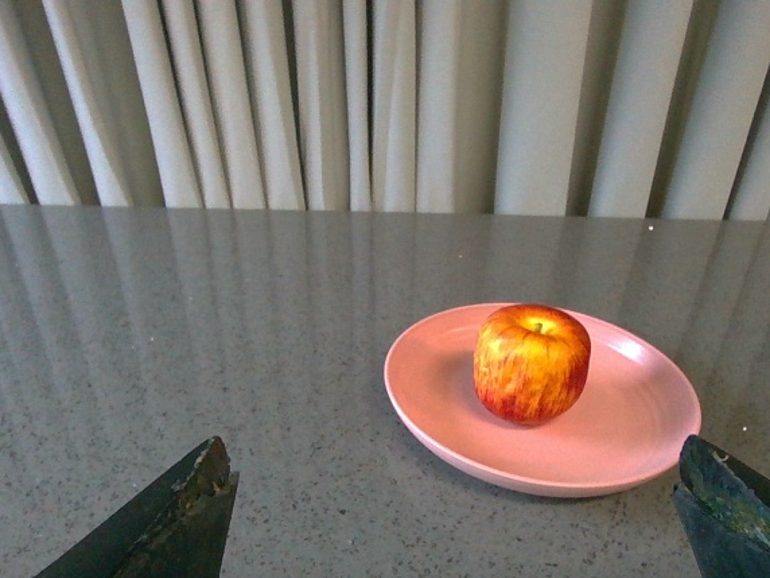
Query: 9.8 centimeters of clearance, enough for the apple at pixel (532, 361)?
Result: yes
